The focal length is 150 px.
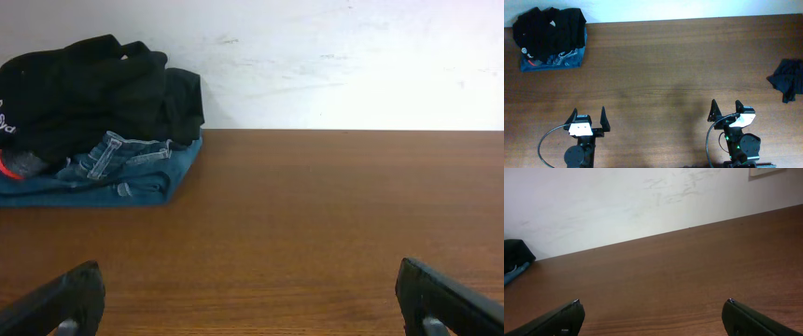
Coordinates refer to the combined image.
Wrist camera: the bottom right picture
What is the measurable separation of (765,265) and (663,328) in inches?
10.59

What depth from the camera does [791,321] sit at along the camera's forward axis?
0.747 ft

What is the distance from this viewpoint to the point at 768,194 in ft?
1.789

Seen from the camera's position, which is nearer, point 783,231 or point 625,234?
point 783,231

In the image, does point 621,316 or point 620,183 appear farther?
point 620,183

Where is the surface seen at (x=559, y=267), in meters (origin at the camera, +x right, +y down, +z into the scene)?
(-0.351, 0.061, 0.572)

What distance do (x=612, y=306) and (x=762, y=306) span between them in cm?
29.2

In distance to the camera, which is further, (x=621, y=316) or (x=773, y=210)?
(x=773, y=210)

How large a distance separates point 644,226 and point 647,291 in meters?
0.323

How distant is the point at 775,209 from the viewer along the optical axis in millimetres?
575

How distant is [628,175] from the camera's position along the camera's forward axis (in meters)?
0.525

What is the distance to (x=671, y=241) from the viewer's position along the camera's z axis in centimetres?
54.5

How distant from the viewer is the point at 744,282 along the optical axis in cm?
31.1

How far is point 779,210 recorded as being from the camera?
22.03 inches

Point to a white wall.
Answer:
(643, 200)

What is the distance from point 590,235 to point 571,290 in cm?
27.2

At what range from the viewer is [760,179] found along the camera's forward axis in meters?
0.522

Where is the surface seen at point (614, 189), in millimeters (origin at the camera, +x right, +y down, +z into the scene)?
(-136, -225, 545)
